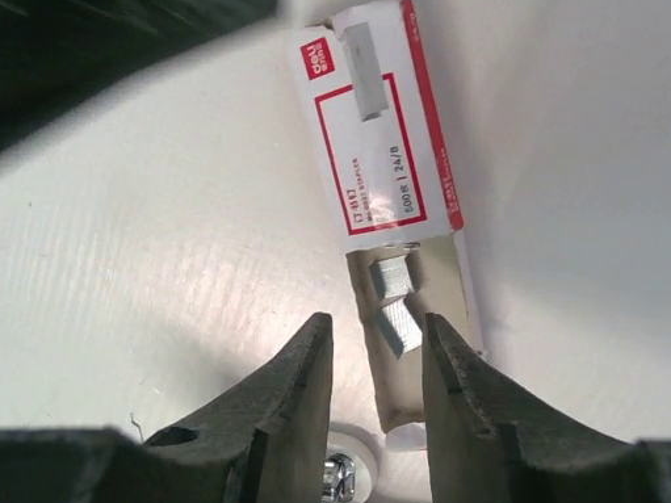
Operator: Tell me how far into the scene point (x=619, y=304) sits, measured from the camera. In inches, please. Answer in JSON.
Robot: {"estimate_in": 6.5}
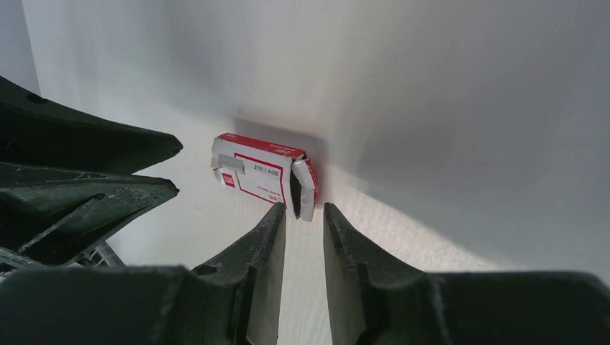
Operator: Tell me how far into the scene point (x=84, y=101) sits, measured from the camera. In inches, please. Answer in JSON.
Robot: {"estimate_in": 15.6}
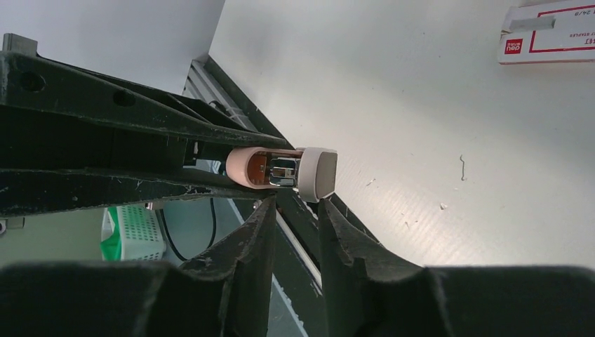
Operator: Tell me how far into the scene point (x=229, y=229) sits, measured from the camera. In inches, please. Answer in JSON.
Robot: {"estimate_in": 20.8}
